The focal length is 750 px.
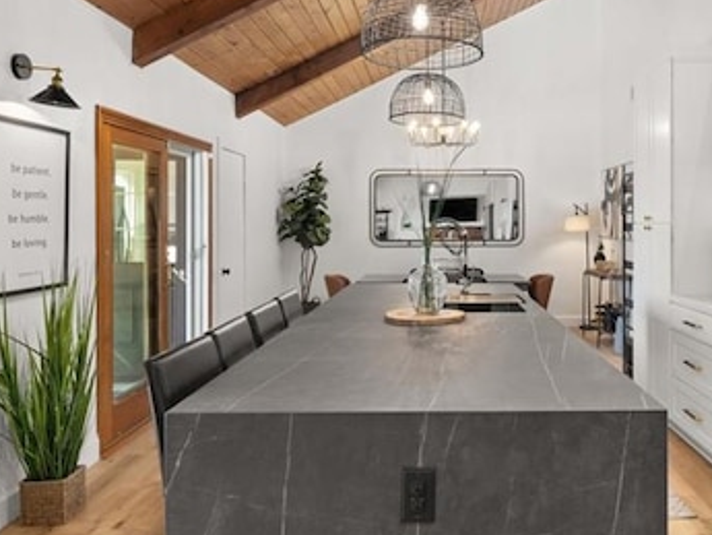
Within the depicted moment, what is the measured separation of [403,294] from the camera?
4119 mm

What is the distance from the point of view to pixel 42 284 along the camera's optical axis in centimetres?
368

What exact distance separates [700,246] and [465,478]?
10.9 ft

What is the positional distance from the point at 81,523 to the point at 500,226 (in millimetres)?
6108

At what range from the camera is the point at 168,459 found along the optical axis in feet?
5.74

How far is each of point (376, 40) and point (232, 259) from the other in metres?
4.21

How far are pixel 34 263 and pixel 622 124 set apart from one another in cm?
585

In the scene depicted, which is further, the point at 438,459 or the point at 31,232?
the point at 31,232

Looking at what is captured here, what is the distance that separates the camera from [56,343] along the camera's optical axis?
3418 mm

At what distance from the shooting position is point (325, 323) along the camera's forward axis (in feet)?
10.0

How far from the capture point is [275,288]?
8.48 metres

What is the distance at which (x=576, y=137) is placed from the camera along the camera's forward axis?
28.0 feet

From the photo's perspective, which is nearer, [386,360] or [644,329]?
[386,360]

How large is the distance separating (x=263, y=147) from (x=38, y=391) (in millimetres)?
4743

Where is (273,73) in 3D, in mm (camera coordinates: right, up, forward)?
(-700, 1682, 6528)

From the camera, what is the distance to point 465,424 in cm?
166

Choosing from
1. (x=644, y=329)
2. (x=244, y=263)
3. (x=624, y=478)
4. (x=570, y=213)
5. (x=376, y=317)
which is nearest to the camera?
(x=624, y=478)

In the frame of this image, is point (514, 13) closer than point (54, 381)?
No

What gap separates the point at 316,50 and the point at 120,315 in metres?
2.85

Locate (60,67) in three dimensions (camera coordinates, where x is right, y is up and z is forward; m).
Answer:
(-1.39, 0.97, 3.76)

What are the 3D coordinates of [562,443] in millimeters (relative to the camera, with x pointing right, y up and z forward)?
(457, -387, 1640)

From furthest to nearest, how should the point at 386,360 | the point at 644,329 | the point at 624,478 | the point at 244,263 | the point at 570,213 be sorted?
the point at 570,213, the point at 244,263, the point at 644,329, the point at 386,360, the point at 624,478

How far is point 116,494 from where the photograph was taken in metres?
3.84
